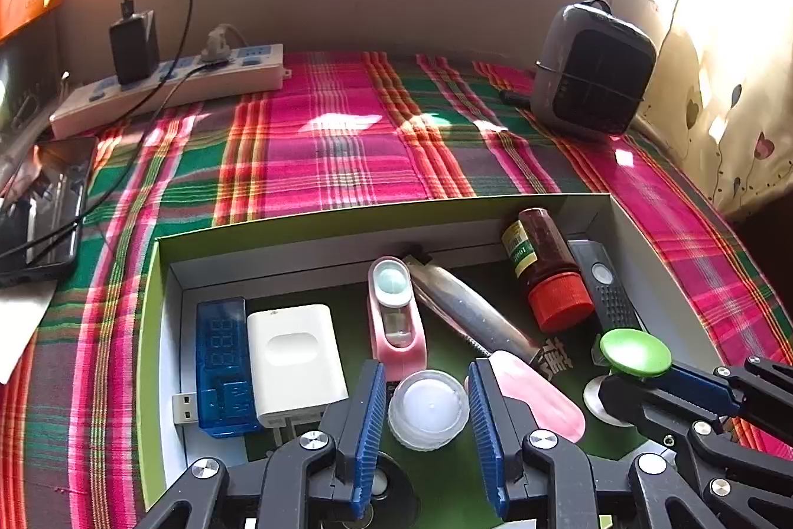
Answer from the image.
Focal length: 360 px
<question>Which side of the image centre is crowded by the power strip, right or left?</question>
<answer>left</answer>
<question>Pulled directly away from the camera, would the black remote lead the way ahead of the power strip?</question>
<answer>no</answer>
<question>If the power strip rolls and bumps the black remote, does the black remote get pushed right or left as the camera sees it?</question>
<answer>right</answer>
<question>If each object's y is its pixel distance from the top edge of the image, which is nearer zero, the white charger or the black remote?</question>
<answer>the black remote</answer>
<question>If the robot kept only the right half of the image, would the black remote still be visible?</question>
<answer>yes</answer>
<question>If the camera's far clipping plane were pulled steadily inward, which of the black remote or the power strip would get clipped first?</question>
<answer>the power strip</answer>
